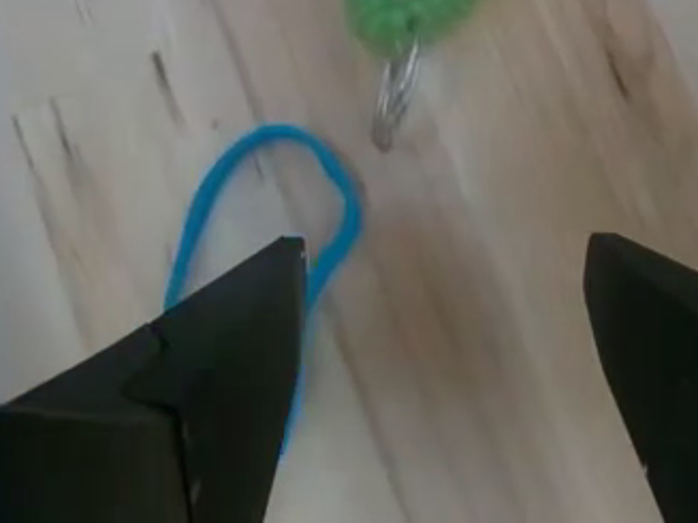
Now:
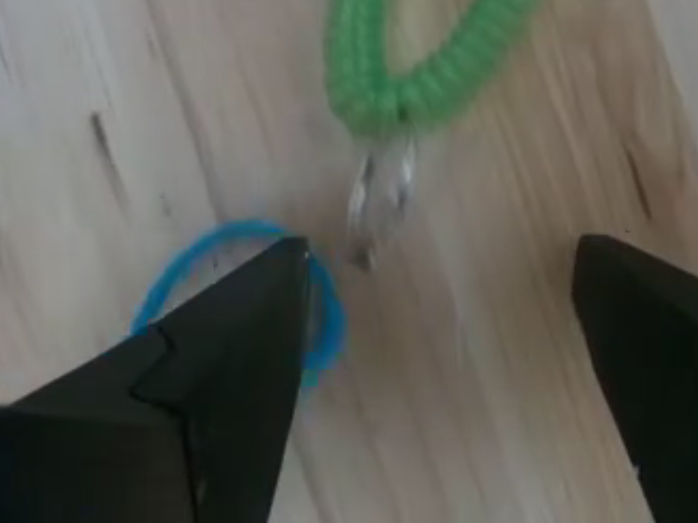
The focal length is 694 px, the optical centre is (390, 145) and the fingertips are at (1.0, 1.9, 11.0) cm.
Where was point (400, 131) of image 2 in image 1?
[409, 40]
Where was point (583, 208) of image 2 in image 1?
[567, 89]
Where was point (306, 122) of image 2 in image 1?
[333, 42]
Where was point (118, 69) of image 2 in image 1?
[174, 14]
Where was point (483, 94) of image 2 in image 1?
[476, 2]
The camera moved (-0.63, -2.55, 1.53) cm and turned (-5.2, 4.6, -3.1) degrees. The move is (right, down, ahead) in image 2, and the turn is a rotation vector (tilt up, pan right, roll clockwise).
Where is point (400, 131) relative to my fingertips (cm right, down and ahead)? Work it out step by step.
Match in image 1: (409, 40)
Lens distortion: small
Corrected for the turn = (409, 40) rotated by (5.2, -4.6, 3.1) degrees = (361, -26)
Shift in y = -26 - 131 = -157 px
Pixels from centre = -26 - 145 = -171 px
Depth = (focal length × move down - pixels from centre × move ahead) / shift = (694 × (-2.55) - (-171) × 1.53) / (-157) = (-1769.7 - (-261.63)) / (-157) = -1508.07 / (-157) = 9.6 cm
Right of the camera = (x - centre x) × depth / focal length = (400 - 390) × 9.6 / 694 = 0.1 cm
Down from the camera = (y - centre y) × depth / focal length = (131 - 145) × 9.6 / 694 = -0.2 cm
Offset = (right, down, depth) - fingertips = (0.1, -0.2, 9.6) - (1.0, 1.9, 11.0) = (-0.9, -2.1, -1.4) cm
Would closing now pinch that exact spot? no
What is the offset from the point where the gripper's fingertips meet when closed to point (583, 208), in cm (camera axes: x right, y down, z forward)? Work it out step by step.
Match in image 1: (567, 89)
Lens distortion: small
Corrected for the turn = (567, 89) rotated by (5.2, -4.6, 3.1) degrees = (515, 35)
Shift in y = 35 - 208 = -173 px
Pixels from centre = 35 - 145 = -110 px
Depth = (focal length × move down - pixels from centre × move ahead) / shift = (694 × (-2.55) - (-110) × 1.53) / (-173) = (-1769.7 - (-168.3)) / (-173) = -1601.4 / (-173) = 9.3 cm
Right of the camera = (x - centre x) × depth / focal length = (583 - 390) × 9.3 / 694 = 2.6 cm
Down from the camera = (y - centre y) × depth / focal length = (208 - 145) × 9.3 / 694 = 0.8 cm
Offset = (right, down, depth) - fingertips = (2.6, 0.8, 9.3) - (1.0, 1.9, 11.0) = (1.6, -1.1, -1.7) cm
Would closing now pinch that exact spot? maybe
